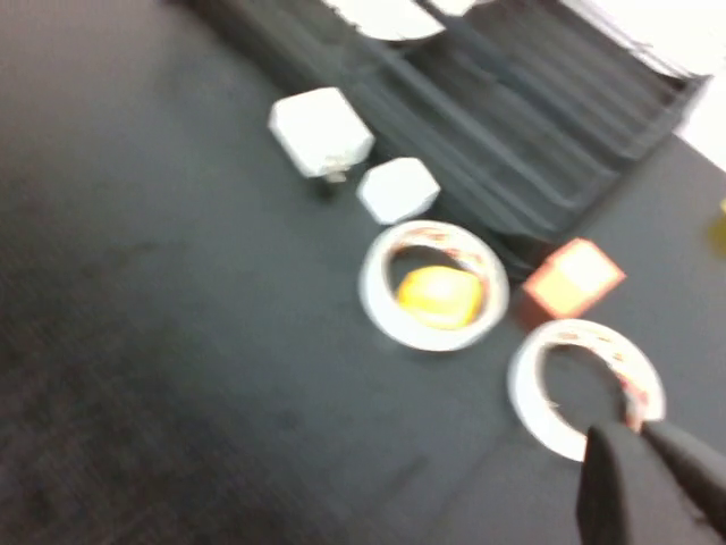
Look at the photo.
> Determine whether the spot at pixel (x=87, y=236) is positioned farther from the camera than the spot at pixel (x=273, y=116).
No.
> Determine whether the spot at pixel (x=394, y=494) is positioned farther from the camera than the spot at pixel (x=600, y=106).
No.
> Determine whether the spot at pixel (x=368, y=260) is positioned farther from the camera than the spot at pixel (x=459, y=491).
Yes.
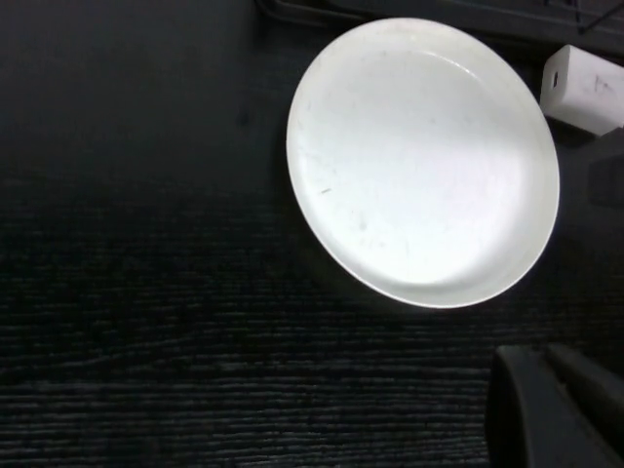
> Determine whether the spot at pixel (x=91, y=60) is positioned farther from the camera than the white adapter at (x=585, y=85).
No.
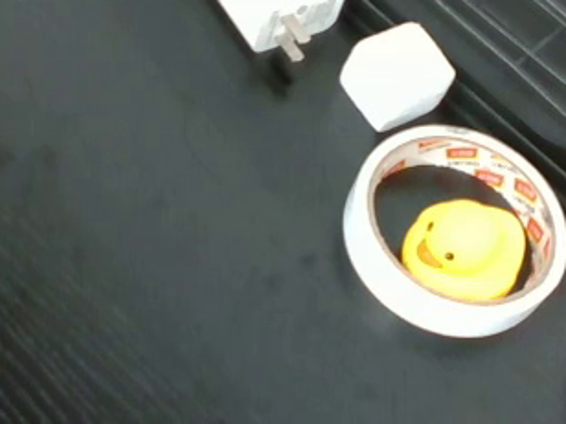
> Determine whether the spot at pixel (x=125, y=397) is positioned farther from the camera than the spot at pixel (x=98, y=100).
No.
